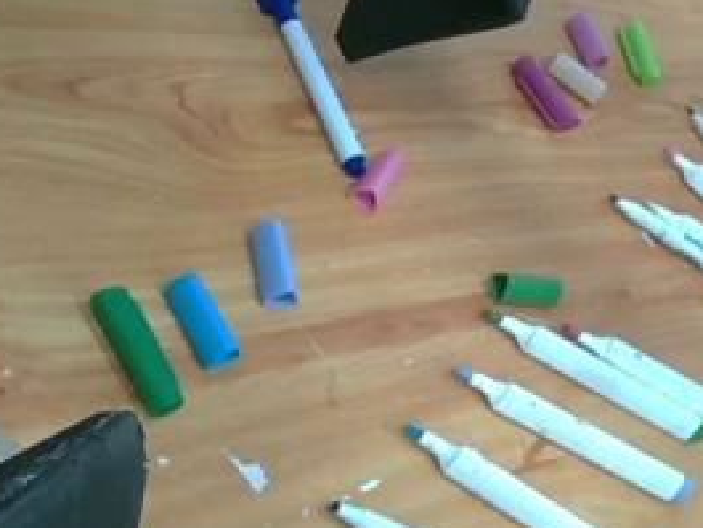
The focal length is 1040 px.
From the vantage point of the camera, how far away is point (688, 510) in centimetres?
40.8

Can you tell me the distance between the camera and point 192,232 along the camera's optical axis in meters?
0.363

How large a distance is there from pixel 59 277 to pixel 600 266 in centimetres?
24.3

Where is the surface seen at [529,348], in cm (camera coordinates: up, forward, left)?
(-3.4, 40.7, -7.1)

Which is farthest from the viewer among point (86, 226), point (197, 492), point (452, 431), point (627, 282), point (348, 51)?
point (627, 282)

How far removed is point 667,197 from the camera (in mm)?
519

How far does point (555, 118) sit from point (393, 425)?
0.670 ft

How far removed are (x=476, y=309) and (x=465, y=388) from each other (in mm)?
38

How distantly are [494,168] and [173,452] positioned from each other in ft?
0.696

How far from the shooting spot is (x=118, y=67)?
0.386m

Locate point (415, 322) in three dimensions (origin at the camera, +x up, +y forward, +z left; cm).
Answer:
(-2.2, 39.1, -2.5)

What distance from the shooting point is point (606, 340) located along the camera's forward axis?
42.3cm

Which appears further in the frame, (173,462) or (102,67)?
(102,67)

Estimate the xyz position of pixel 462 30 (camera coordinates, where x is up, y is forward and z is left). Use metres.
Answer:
(0.085, 0.383, -0.042)

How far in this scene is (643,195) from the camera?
19.98 inches

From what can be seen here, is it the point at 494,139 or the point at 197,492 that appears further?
the point at 494,139

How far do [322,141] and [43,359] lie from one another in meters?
0.152

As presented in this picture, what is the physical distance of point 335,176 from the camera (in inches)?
16.15

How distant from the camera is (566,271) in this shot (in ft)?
1.474

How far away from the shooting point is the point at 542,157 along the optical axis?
0.483 m

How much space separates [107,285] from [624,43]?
35.1 centimetres

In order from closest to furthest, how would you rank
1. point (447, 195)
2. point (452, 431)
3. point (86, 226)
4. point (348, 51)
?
point (86, 226) → point (452, 431) → point (348, 51) → point (447, 195)

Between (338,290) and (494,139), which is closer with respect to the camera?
(338,290)
